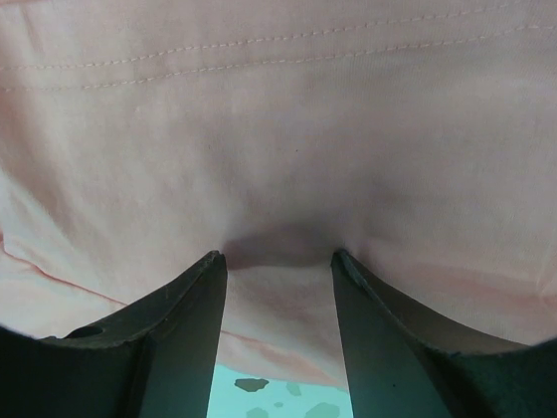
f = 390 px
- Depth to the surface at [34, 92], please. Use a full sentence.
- The surface at [34, 92] appears at a camera distance of 13.9 centimeters.
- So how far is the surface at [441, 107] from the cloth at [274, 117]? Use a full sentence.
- The segment joining the surface at [441, 107] and the cloth at [274, 117] has a length of 5.2 centimeters.
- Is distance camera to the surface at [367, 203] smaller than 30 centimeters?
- Yes
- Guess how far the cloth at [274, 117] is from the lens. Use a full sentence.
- The cloth at [274, 117] has a depth from the camera of 12.8 centimeters.
